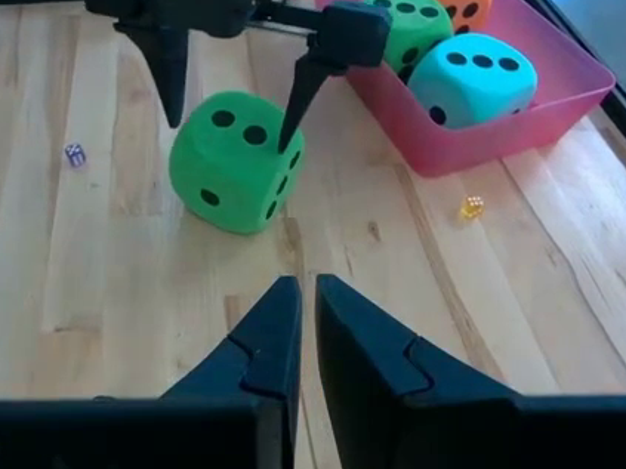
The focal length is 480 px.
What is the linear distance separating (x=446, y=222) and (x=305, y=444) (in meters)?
0.21

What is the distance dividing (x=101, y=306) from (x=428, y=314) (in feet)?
0.79

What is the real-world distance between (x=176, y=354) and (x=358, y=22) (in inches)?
9.47

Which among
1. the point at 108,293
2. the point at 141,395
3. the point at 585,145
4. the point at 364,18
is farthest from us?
the point at 585,145

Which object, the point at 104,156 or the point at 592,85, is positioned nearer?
the point at 104,156

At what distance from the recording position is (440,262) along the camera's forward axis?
39.4 cm

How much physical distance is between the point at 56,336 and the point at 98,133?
0.20 meters

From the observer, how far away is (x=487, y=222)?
0.42m

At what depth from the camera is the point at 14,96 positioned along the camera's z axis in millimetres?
447

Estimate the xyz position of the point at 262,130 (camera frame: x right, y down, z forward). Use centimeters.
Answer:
(-3.7, -7.5, 34.5)

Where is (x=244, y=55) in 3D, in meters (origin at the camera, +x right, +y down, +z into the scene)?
(-0.075, -0.194, 0.514)

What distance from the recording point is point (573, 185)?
45.5cm

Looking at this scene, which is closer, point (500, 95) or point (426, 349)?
point (426, 349)

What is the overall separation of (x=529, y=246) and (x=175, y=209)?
0.960ft

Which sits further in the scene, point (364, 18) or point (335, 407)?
point (364, 18)

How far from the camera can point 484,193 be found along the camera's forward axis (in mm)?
439

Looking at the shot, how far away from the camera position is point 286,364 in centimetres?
6.7

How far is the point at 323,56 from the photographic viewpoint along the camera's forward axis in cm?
27.8

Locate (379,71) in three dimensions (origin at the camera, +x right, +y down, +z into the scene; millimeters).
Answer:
(59, -146, 436)

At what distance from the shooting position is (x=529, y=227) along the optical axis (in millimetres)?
422

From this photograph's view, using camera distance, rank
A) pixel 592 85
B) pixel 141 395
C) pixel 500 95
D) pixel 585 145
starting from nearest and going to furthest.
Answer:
pixel 141 395 < pixel 500 95 < pixel 592 85 < pixel 585 145

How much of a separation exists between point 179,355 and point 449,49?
327 millimetres

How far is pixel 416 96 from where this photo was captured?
428 mm
